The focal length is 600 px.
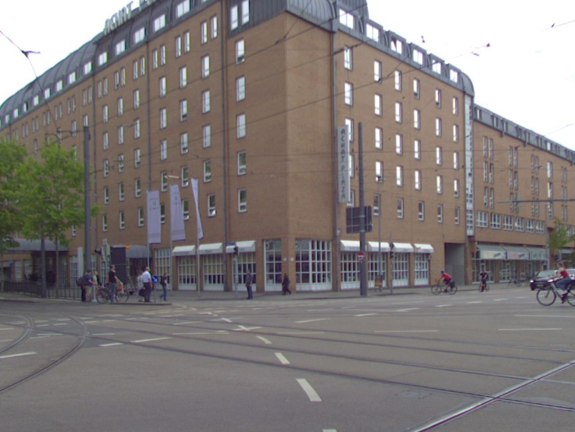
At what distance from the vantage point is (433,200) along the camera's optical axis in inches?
2313

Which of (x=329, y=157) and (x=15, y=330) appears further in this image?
(x=329, y=157)

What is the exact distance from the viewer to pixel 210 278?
48380mm

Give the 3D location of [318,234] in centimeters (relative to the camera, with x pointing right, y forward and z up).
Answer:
(228, 4454, -132)

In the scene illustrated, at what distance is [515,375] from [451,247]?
58.2m

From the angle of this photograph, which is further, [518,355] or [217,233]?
[217,233]

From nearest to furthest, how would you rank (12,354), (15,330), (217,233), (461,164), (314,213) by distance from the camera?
(12,354) → (15,330) → (314,213) → (217,233) → (461,164)

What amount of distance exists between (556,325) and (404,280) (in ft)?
128

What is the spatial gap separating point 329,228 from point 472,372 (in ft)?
122

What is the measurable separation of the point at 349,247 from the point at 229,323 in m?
29.5

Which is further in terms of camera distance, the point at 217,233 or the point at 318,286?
the point at 217,233

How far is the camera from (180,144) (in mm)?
52473

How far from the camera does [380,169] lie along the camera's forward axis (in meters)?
52.0

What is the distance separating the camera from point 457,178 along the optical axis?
63.4 metres

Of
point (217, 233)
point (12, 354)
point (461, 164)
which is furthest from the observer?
point (461, 164)

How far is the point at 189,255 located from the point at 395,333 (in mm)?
38509

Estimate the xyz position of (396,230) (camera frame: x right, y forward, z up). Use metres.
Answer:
(9.55, 53.06, -1.22)

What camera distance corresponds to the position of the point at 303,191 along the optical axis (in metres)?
43.5

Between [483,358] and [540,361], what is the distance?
0.91 metres

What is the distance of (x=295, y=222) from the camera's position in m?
42.6

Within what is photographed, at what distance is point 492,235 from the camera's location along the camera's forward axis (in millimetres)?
69345

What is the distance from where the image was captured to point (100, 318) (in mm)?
21391

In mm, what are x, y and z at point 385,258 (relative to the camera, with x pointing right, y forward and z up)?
(8335, 51759, -3571)
